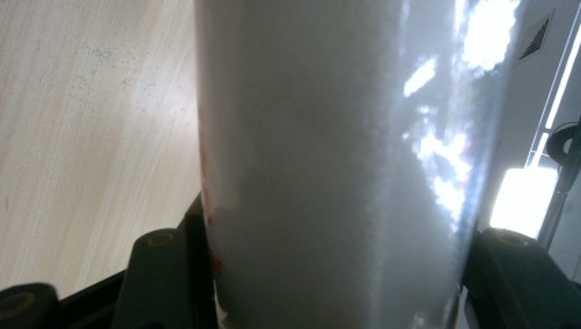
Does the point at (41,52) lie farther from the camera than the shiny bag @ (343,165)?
Yes.
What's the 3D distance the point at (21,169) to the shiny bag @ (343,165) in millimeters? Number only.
173
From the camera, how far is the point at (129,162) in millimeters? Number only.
232
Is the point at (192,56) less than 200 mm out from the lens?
No.
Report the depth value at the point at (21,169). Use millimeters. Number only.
148
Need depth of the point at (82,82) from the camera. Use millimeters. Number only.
167
